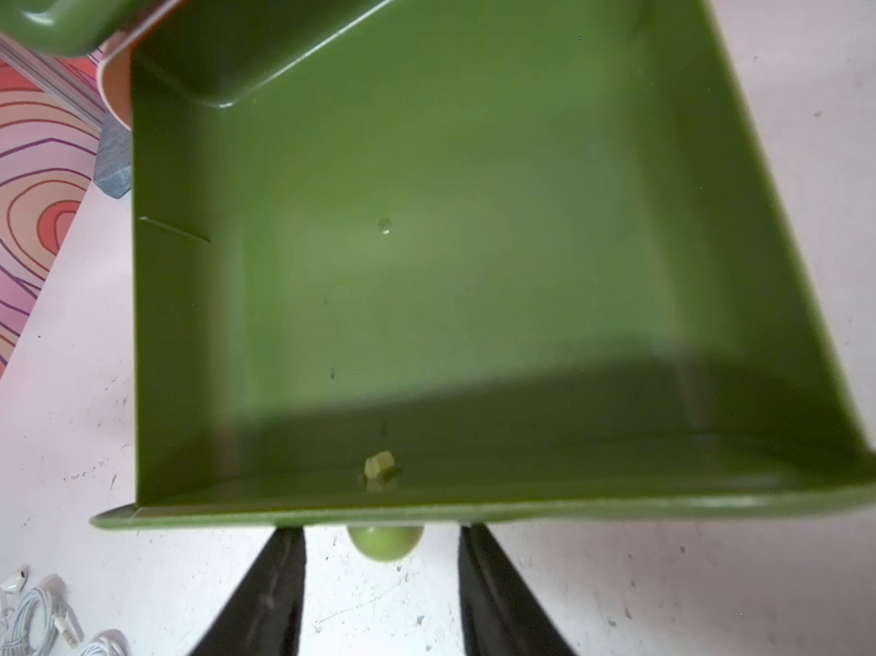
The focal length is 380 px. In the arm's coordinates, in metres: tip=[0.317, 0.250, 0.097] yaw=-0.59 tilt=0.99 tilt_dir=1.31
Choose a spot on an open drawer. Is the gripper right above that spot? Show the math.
Open drawer: pixel (450, 261)
Spot straight below the gripper: (400, 546)
Offset right in the picture: about 0.018 m
Offset up in the picture: about 0.082 m
Picture right, in the arm's axes = (cos(yaw), sin(yaw)) = (cos(-0.59), sin(-0.59)) = (0.831, -0.556)
Picture up, in the arm's axes = (-sin(yaw), cos(yaw)) = (0.556, 0.831)
Move = offset right * picture right + offset up * picture up = 0.018 * (0.831, -0.556) + 0.082 * (0.556, 0.831) = (0.061, 0.058) m
New position = tip + move = (0.317, 0.250) + (0.061, 0.058) = (0.378, 0.308) m
Length of the move = sqrt(0.061^2 + 0.058^2) = 0.084 m
Lined up (within 0.02 m)? 0.084 >= 0.02, so no
